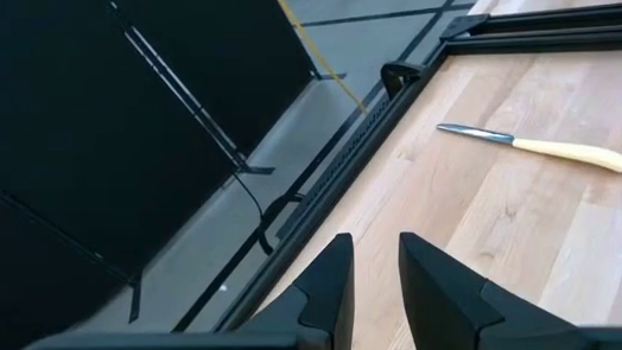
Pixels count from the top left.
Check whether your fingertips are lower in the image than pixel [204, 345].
no

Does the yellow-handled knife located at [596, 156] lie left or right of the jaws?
right

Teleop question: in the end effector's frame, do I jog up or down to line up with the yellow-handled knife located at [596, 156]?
down

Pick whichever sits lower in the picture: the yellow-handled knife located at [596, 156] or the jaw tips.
the jaw tips

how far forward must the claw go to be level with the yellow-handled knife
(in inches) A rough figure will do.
10 in

